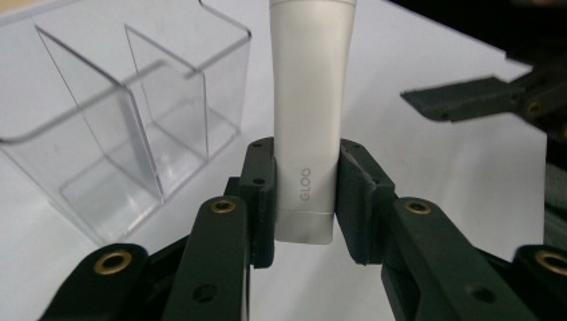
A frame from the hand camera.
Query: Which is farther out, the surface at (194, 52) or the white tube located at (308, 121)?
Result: My answer is the surface at (194, 52).
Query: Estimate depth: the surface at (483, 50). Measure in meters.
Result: I'd say 0.404 m.
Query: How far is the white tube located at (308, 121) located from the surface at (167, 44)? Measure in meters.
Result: Just about 0.150 m.
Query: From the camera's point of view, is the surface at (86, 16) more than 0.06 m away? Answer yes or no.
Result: yes
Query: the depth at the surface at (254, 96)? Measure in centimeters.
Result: I'd say 26.3 cm.
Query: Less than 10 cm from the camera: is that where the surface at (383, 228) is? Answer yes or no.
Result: yes
